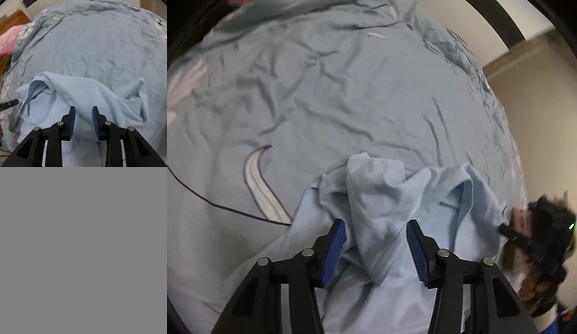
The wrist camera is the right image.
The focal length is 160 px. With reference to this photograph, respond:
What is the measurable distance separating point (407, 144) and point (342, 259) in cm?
17.1

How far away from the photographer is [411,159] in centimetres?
21.6

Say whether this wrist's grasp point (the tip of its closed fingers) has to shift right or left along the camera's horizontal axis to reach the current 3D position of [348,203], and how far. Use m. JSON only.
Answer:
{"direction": "left", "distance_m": 0.028}

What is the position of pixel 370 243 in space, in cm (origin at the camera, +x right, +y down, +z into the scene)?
(-0.4, 5.7, 13.6)

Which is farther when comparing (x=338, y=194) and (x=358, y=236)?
(x=338, y=194)

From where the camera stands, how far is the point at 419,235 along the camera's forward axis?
3.70 inches

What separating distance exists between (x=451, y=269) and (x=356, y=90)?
9.19 inches

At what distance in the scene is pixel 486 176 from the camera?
1.069 ft

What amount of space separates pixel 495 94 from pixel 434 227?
128.71 inches

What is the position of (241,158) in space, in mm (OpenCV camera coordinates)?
(-143, -23, 122)

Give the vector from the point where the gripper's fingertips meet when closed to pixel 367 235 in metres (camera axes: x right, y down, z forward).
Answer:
(-0.007, 0.015, 0.005)

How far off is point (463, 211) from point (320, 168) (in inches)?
8.48

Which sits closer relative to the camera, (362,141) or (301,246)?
(301,246)

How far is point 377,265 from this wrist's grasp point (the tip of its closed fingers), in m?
0.04

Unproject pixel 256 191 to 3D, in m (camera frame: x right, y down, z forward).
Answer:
(-0.121, 0.012, 0.127)

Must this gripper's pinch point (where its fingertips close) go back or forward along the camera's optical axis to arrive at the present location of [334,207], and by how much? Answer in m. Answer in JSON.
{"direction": "forward", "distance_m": 0.026}

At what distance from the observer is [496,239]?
8.27 inches

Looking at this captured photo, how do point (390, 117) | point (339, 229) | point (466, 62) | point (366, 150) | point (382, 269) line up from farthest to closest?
1. point (466, 62)
2. point (390, 117)
3. point (366, 150)
4. point (382, 269)
5. point (339, 229)

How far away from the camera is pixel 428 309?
171 millimetres

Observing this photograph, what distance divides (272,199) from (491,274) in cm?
18.4

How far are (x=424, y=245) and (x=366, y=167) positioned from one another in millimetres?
90

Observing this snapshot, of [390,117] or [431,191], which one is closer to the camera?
[431,191]

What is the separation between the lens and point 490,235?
216 millimetres

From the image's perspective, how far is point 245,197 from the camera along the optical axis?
4.75 inches

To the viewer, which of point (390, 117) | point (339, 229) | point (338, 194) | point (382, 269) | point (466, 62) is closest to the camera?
point (339, 229)

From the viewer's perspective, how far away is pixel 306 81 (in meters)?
0.17

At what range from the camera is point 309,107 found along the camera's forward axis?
0.17 m
